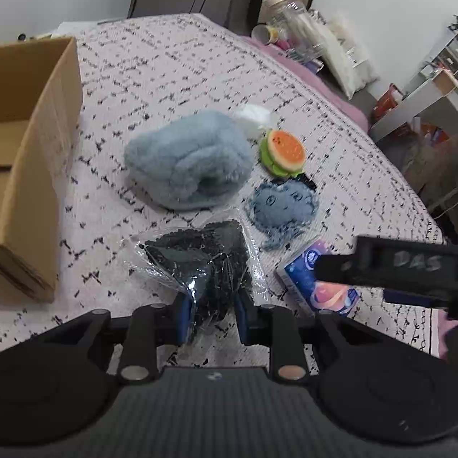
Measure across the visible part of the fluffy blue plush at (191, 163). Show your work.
Real size ≈ 7.5 cm
Edges: (175, 119), (208, 207)
Size in pixels = √((208 − 175)² + (207 − 119)²) = 94 px
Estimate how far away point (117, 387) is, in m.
0.055
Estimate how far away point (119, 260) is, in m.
0.182
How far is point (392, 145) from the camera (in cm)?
65.6
